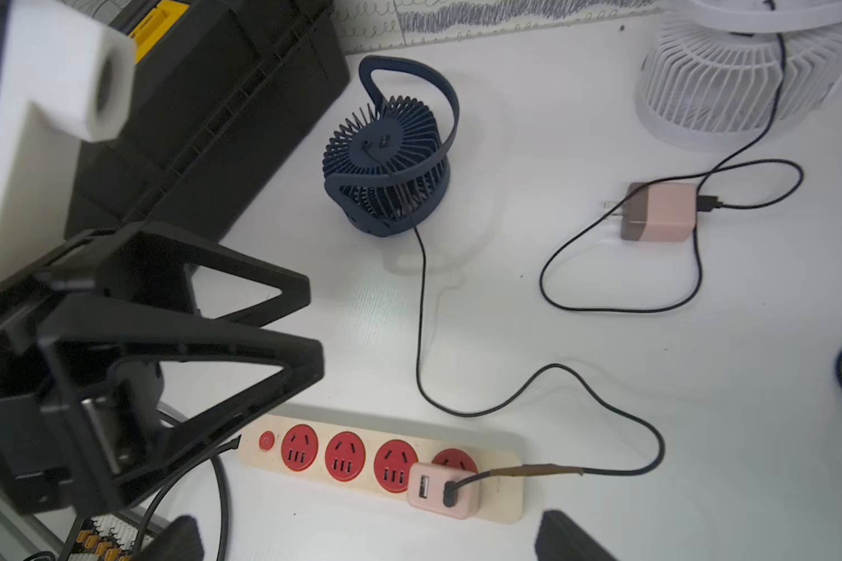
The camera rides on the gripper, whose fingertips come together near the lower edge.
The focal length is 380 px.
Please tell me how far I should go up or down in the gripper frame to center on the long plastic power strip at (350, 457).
down: 5.9 inches
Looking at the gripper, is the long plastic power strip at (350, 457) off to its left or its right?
left
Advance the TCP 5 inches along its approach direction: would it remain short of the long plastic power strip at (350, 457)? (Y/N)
Y
